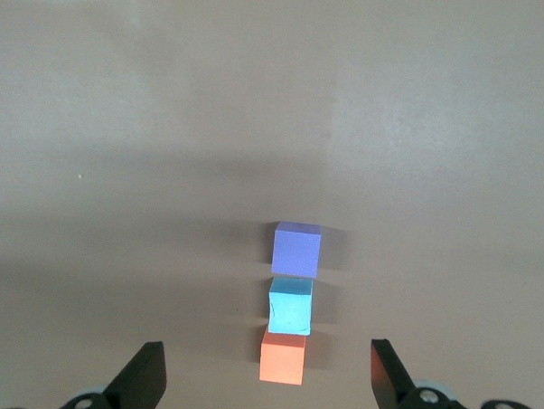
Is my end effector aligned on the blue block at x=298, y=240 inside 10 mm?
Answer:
no
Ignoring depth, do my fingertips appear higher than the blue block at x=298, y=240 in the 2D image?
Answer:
no
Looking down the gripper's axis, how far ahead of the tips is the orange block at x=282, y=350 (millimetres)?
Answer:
around 313 mm
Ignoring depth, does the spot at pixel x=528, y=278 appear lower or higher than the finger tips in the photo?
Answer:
higher
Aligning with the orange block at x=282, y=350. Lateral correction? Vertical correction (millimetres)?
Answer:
1 mm right, 164 mm down
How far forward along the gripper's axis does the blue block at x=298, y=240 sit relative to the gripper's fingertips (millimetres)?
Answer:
around 294 mm
